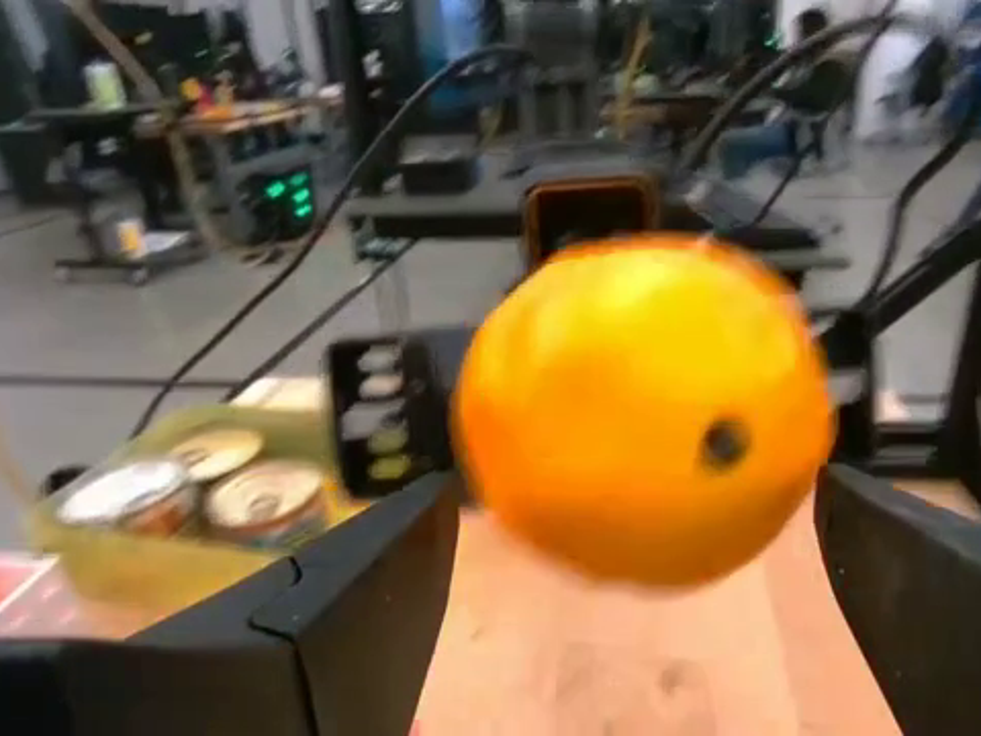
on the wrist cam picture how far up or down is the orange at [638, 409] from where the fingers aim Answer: 19 mm up
